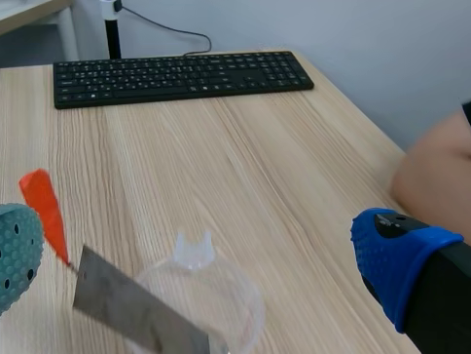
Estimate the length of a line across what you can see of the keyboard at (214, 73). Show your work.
Physical size ≈ 41.5 cm
Opposite edges: (53, 86), (303, 67)
Size in the image = √((303 - 53)² + (86 - 67)²) = 251 px
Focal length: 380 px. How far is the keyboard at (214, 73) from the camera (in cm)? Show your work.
Distance = focal length · physical size / size in the image = 380 · 41.5 / 251 = 62.8 cm
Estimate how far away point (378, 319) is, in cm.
36.2
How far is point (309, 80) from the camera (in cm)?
65.5
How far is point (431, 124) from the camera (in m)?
0.755
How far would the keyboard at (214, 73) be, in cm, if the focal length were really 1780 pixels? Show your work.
Distance = focal length · physical size / size in the image = 1780 · 41.5 / 251 = 294.3 cm
